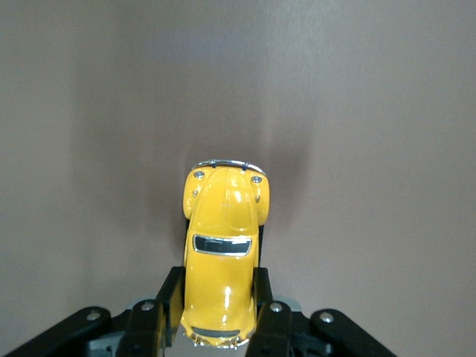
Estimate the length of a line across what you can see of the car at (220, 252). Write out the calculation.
Actual span ≈ 3.8 cm
Edge pixels: (184, 250), (259, 256)
Apparent span = √((259 - 184)² + (256 - 250)²) = 75 px
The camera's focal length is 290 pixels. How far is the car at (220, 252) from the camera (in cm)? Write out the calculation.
Distance from the camera = focal length × actual span / apparent span = 290 × 3.8 / 75 = 14.7 cm
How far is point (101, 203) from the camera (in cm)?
17.0
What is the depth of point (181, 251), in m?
0.175
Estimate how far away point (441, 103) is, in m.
0.164
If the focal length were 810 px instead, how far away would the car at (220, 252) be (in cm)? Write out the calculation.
Distance from the camera = focal length × actual span / apparent span = 810 × 3.8 / 75 = 41.0 cm
